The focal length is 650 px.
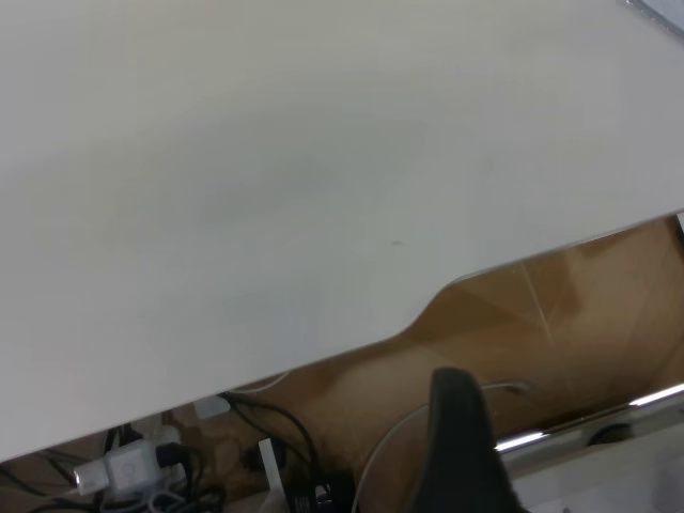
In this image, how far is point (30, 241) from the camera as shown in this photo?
0.45 m

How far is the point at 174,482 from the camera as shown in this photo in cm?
117.8

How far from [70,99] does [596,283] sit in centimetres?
109.6

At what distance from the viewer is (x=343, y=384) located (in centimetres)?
126.1

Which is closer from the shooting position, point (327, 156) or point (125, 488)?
point (327, 156)

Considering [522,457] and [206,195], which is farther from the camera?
[522,457]

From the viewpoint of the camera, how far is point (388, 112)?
46.5 cm

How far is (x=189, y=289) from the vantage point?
0.44m

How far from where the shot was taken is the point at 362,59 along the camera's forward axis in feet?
1.55

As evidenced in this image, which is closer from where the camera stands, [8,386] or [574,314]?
[8,386]

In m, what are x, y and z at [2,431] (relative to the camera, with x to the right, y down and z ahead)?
(-0.221, 0.107, 0.421)

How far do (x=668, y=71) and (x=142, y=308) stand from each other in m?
0.40

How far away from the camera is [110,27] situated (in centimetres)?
47.4

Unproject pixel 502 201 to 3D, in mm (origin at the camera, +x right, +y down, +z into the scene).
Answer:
(106, -44, 453)

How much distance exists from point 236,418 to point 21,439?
0.84 m

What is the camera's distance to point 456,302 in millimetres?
1283

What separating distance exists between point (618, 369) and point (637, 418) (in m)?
0.12
